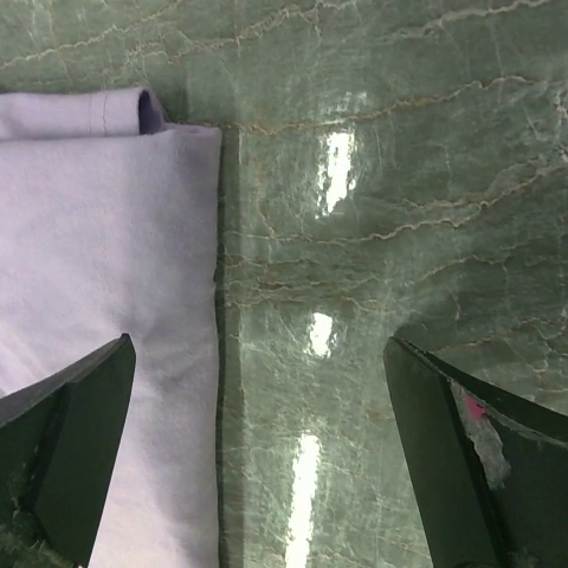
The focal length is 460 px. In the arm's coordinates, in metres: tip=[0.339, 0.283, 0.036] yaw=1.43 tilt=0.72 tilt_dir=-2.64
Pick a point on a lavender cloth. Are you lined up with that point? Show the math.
Lavender cloth: at (52, 231)
Where the gripper would land if it went straight down: (288, 325)
Error right in the picture ~ -0.090 m
Error up in the picture ~ 0.031 m
Picture right, in the arm's axes = (cos(yaw), sin(yaw)) = (cos(1.43), sin(1.43)) = (0.140, 0.990)
Picture up, in the arm's axes = (-sin(yaw), cos(yaw)) = (-0.990, 0.140)
Move = error right * picture right + error up * picture up = -0.090 * (0.140, 0.990) + 0.031 * (-0.990, 0.140) = (-0.043, -0.085) m
Target = tip + move = (0.339, 0.283) + (-0.043, -0.085) = (0.296, 0.198) m
Length of the move = sqrt((-0.043)**2 + (-0.085)**2) = 0.095 m
Lined up (within 0.02 m)? 0.095 >= 0.02, so no
